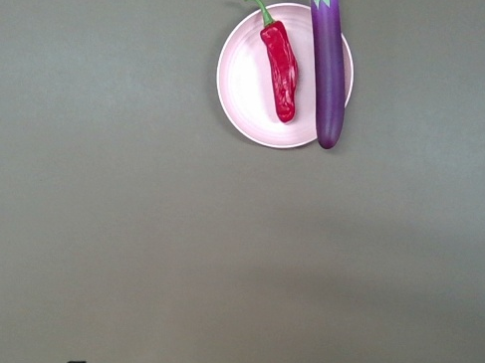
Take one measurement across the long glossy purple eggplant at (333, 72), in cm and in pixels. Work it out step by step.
True span ≈ 3.7 cm
Opposite edges: (315, 73), (343, 72)
Span in the image = sqrt((343 - 315)^2 + (73 - 72)^2) = 28 px
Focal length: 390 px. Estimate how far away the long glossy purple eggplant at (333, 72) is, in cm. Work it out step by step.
Depth = focal length * true span / span in the image = 390 * 3.7 / 28 = 51.5 cm
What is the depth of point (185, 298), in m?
0.678
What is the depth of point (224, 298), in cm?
67.6
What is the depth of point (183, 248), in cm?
65.4
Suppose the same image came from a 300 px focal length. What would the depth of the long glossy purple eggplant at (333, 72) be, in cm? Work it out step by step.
Depth = focal length * true span / span in the image = 300 * 3.7 / 28 = 39.6 cm
